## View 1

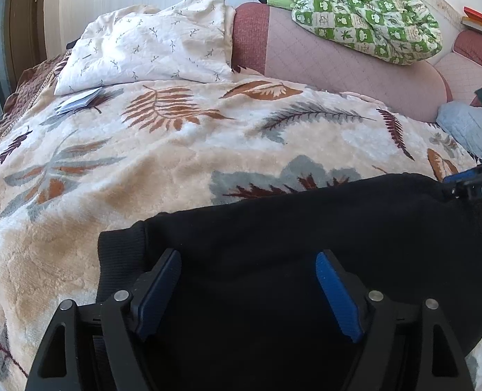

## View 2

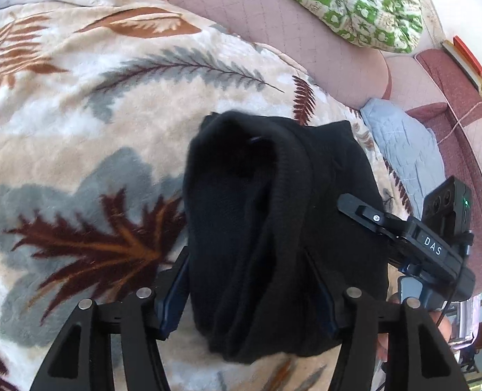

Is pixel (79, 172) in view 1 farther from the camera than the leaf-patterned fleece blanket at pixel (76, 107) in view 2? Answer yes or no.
Yes.

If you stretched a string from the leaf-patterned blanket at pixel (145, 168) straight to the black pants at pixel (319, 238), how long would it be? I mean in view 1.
5.7 inches.

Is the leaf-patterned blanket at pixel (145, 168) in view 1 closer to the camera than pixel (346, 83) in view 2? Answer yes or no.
Yes.

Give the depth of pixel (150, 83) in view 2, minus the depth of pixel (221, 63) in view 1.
-7.4 inches.

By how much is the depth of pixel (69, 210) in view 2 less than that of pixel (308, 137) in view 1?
6.0 inches.

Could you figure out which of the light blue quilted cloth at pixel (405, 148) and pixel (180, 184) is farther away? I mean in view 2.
The light blue quilted cloth at pixel (405, 148).

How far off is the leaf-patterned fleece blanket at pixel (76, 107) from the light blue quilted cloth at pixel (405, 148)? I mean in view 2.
24.4 inches.

